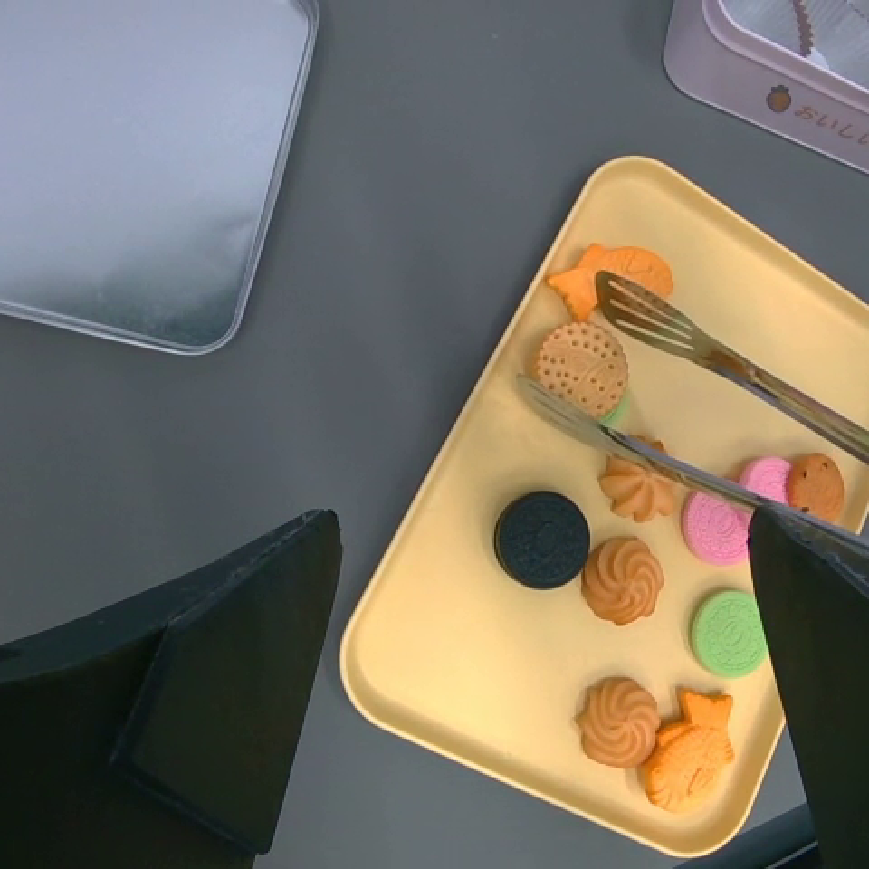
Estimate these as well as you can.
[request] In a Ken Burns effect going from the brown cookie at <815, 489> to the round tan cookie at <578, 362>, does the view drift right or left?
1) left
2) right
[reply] 1
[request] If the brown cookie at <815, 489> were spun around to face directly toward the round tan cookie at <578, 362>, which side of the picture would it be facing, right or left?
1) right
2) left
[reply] 2
